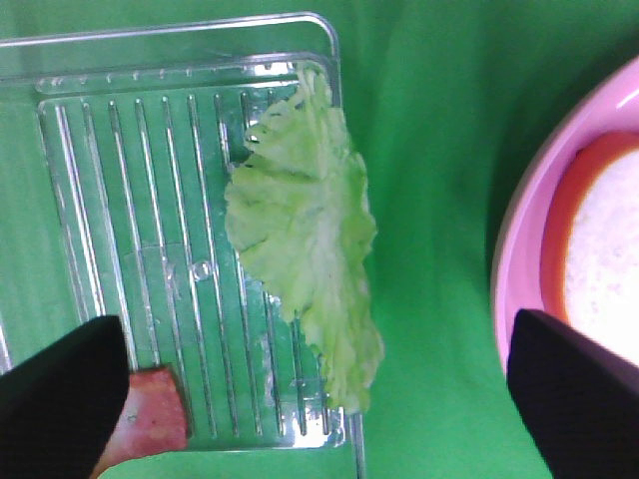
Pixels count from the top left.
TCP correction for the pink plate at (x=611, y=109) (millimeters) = right: 108 and up: 45
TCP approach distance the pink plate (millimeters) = 81
